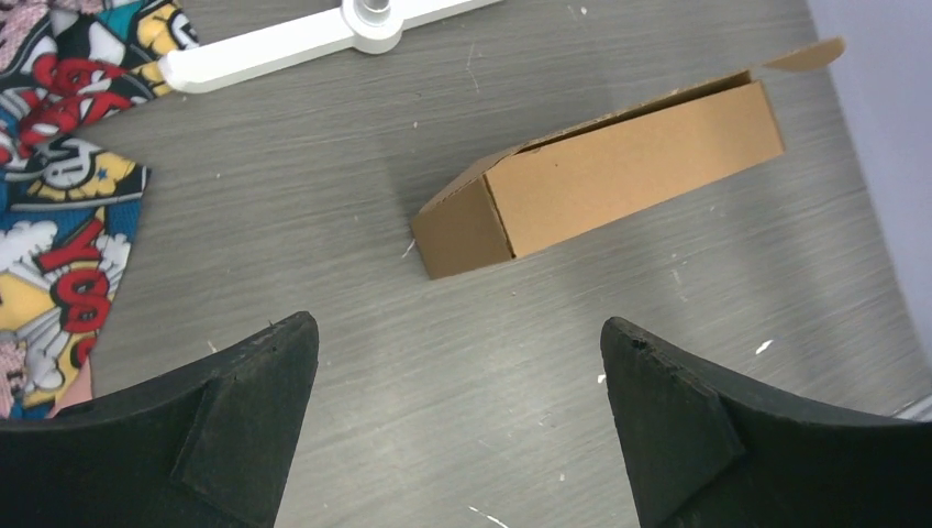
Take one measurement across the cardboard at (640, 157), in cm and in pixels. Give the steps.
True size ≈ 31.0 cm
Endpoints: (415, 238), (772, 111)
Size in the image = √((772 - 415)² + (238 - 111)²) = 379 px
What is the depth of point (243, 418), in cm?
9.9
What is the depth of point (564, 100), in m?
0.53
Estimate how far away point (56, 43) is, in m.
0.38
